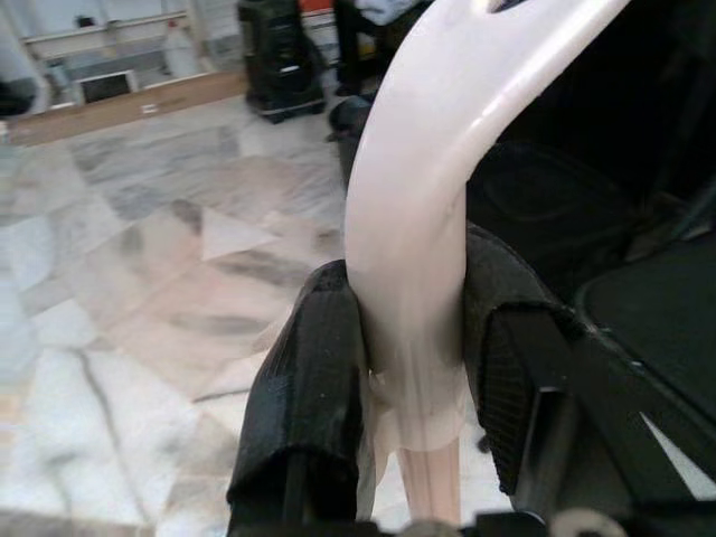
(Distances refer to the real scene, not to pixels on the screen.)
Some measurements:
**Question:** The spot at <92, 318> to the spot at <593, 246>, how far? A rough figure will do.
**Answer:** about 42 in

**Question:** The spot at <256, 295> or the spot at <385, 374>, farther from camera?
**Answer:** the spot at <256, 295>

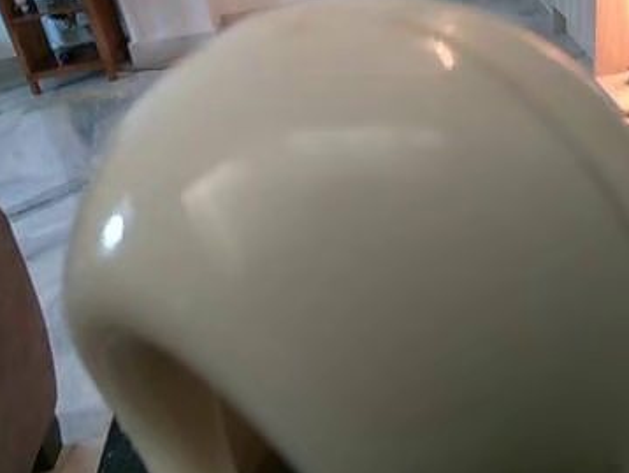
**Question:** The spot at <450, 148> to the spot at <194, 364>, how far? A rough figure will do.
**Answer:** about 1 in

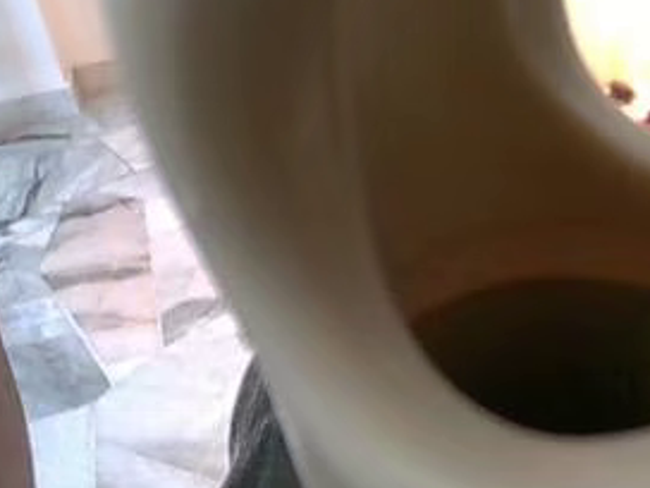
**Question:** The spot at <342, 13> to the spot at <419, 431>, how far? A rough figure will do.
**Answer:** about 1 in

